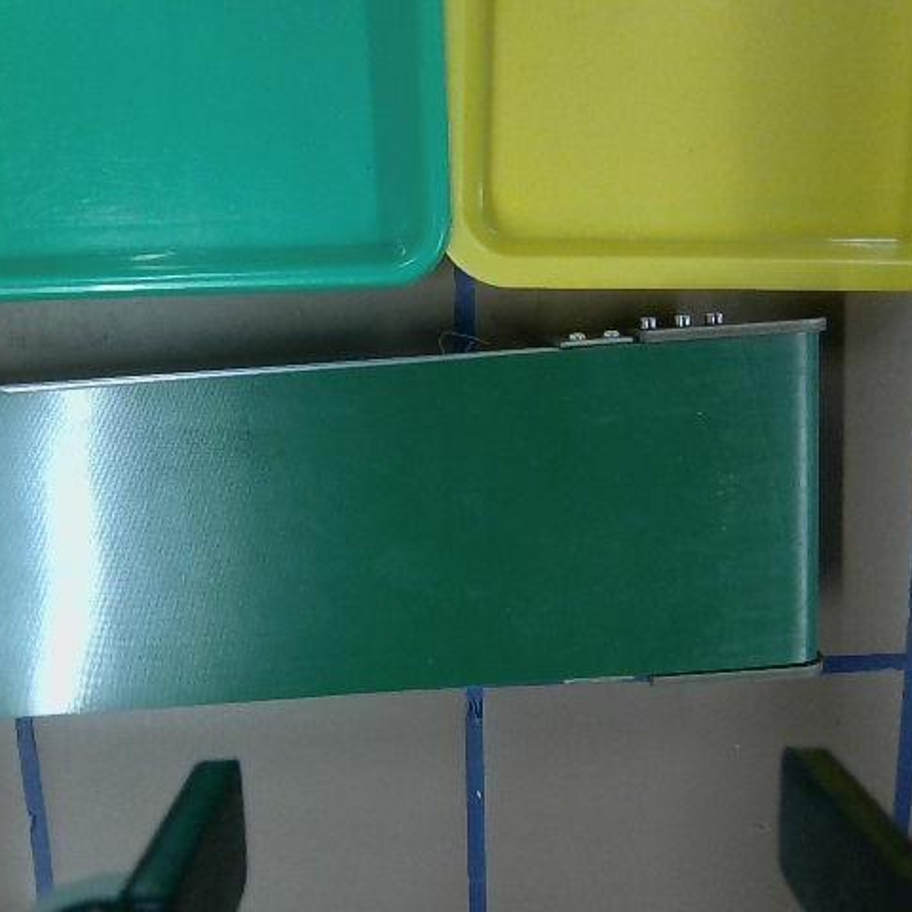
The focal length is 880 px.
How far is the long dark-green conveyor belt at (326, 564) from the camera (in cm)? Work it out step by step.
Real size: about 15.0 cm
Edges: (314, 365), (335, 691)
Size in pixels = sqrt((335 - 314)^2 + (691 - 365)^2) = 327 px
Depth = focal length * real size / size in pixels = 880 * 15.0 / 327 = 40.4 cm
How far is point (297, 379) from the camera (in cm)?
37.7
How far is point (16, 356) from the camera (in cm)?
44.0
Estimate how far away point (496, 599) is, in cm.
39.6
